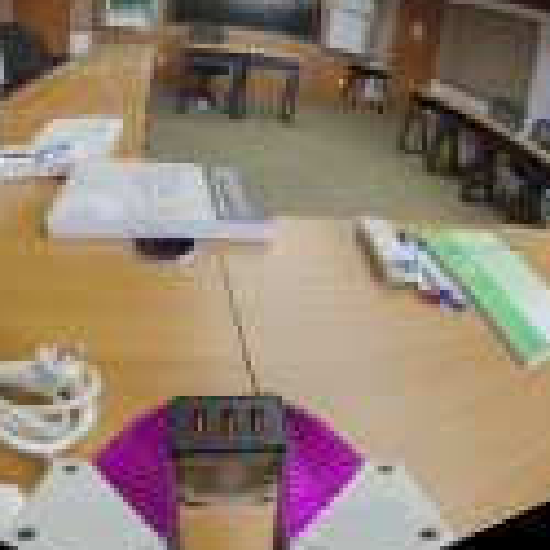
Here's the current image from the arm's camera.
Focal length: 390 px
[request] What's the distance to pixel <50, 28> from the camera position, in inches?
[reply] 150.0 in or so.
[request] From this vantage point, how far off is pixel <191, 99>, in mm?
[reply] Roughly 4093 mm.
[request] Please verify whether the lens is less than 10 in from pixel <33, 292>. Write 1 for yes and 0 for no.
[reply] 0
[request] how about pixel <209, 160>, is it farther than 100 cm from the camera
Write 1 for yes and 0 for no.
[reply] 1
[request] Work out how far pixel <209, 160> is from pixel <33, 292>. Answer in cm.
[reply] My estimate is 253.1 cm.
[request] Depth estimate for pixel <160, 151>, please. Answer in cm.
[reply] I'd say 272.5 cm.
